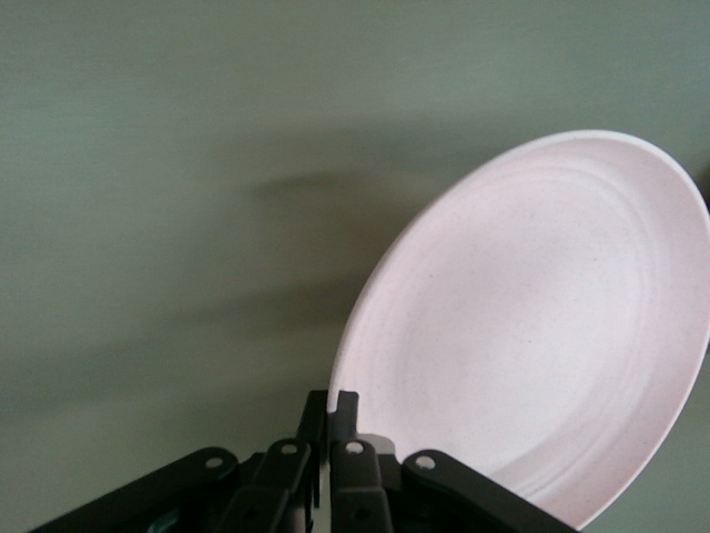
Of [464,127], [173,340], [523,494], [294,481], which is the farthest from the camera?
[464,127]

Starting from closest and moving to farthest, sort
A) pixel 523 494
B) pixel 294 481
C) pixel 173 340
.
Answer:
pixel 294 481 < pixel 523 494 < pixel 173 340

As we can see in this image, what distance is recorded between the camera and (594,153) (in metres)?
0.150

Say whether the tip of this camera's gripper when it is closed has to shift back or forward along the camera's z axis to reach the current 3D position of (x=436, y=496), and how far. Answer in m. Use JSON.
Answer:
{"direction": "back", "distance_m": 0.064}

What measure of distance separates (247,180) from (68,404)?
0.165m

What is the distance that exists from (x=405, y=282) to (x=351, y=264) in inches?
4.77

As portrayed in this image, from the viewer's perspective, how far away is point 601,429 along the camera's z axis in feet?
0.682

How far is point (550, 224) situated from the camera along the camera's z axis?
0.167 metres

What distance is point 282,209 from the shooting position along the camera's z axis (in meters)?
0.253

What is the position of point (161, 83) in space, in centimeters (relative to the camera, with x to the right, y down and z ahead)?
(-10.1, -9.6, 21.9)

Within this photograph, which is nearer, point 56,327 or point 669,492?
point 56,327

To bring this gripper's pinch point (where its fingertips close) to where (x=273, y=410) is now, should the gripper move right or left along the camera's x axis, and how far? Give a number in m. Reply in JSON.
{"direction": "left", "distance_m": 0.046}

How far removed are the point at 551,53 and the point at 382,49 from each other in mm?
118

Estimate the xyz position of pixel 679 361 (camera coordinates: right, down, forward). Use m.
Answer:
(0.146, 0.041, 0.194)

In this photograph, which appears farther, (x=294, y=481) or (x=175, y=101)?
(x=175, y=101)

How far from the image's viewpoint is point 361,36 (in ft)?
0.793

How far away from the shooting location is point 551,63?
0.281 meters

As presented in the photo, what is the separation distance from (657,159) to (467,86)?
14.6cm

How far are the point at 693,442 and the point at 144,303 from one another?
0.517 m

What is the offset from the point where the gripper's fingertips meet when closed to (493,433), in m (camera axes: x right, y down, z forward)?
(0.073, 0.013, 0.033)

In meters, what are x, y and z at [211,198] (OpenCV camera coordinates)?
(-0.082, -0.041, 0.240)

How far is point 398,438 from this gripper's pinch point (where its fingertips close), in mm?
29

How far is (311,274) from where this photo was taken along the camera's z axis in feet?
0.879

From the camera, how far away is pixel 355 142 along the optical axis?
0.256 m

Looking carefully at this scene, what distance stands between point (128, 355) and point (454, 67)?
0.851 ft

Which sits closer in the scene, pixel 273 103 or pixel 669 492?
pixel 273 103

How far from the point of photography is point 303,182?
25.3 centimetres
